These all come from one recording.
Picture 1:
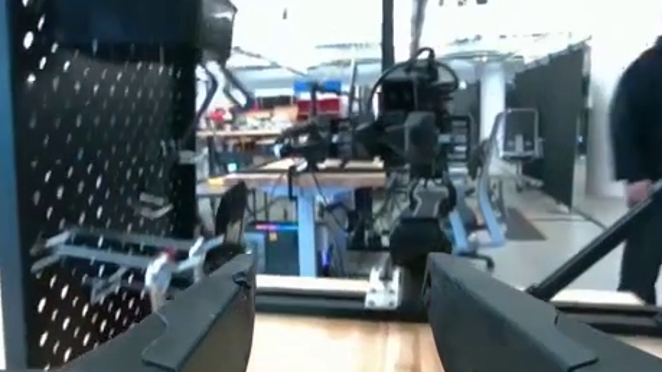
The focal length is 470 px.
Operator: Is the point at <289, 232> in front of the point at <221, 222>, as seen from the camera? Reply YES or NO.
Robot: NO
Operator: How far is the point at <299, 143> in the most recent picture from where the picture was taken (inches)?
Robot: About 88.6 inches
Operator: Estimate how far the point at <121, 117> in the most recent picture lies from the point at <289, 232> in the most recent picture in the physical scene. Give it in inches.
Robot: About 84.7 inches
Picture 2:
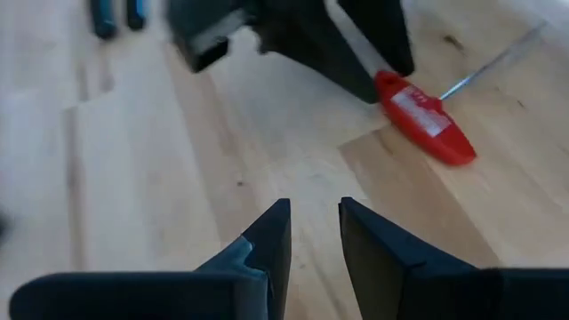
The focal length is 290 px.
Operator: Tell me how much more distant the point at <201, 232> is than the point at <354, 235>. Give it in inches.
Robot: About 3.3 inches
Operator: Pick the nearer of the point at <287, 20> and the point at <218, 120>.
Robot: The point at <287, 20>
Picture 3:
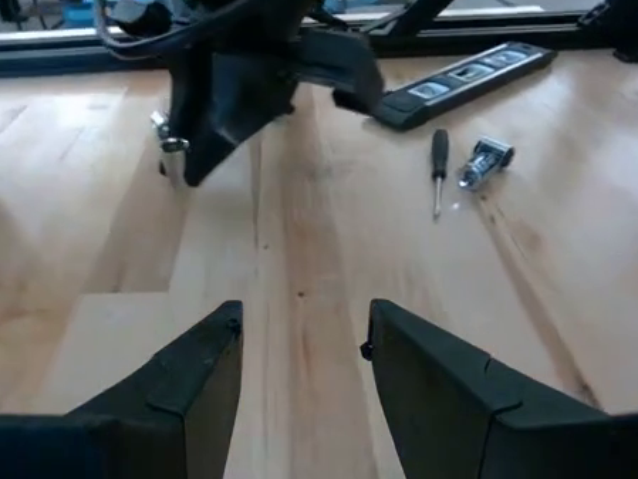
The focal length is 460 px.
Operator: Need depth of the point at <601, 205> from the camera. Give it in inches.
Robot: About 11.2 inches
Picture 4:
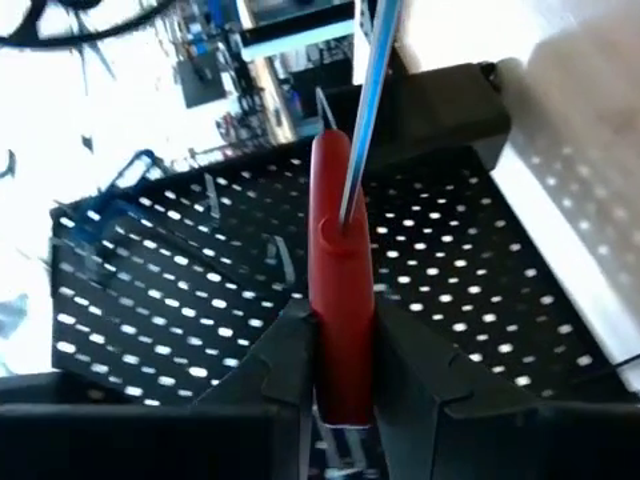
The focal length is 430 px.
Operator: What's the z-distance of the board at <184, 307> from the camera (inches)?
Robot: About 13.9 inches
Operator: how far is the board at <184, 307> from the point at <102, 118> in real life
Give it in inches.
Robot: About 146.5 inches
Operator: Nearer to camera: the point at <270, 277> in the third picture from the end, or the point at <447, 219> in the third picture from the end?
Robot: The point at <270, 277> in the third picture from the end
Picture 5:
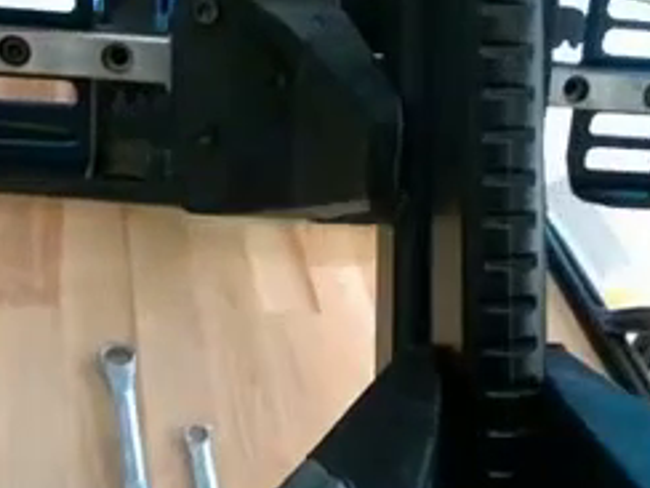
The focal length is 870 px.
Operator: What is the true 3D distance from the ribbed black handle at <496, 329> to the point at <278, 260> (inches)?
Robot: About 21.3 inches
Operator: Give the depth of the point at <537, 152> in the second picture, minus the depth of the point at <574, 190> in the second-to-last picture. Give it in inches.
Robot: -6.6 inches
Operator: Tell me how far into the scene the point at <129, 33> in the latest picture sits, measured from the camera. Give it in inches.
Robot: About 6.7 inches
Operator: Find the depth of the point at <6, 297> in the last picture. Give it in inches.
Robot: About 21.2 inches
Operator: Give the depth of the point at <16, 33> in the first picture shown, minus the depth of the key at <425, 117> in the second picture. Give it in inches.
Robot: 3.5 inches
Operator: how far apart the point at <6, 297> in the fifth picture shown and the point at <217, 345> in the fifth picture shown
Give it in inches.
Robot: About 5.1 inches
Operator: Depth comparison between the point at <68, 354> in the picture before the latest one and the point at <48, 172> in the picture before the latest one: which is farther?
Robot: The point at <48, 172> in the picture before the latest one
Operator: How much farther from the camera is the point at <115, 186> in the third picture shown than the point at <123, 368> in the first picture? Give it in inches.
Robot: 9.4 inches
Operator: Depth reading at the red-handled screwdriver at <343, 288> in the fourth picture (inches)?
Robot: About 3.6 inches
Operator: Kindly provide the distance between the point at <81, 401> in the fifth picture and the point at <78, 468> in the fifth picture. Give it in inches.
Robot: About 1.7 inches
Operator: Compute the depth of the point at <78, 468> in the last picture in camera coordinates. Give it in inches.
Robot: About 18.4 inches
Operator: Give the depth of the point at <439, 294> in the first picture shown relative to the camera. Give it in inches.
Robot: About 3.9 inches
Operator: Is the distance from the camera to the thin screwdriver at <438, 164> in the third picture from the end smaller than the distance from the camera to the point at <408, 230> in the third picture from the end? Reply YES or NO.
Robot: NO
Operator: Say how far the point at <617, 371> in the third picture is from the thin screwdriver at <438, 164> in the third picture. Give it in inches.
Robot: About 6.2 inches
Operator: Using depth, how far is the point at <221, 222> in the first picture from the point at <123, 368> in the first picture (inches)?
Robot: About 15.4 inches
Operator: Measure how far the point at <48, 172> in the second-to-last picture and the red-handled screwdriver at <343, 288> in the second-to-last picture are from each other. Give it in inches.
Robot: About 150.7 inches
